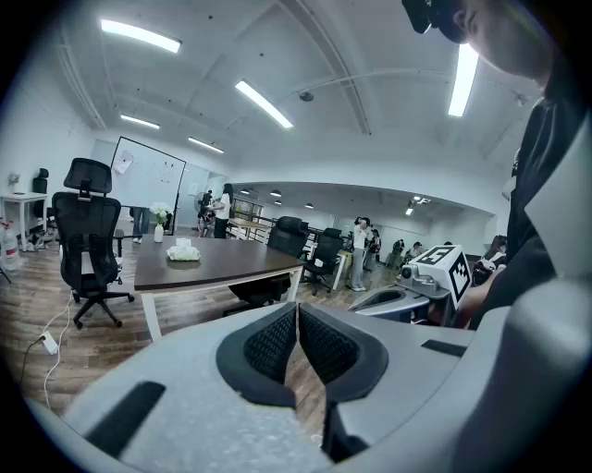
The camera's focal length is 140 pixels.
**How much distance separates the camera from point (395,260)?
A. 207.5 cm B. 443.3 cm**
B

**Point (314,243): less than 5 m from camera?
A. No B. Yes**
B

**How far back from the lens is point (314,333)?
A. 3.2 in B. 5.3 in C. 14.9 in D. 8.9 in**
A

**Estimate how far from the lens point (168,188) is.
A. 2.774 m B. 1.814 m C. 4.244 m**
B

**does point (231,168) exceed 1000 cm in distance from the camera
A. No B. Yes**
A

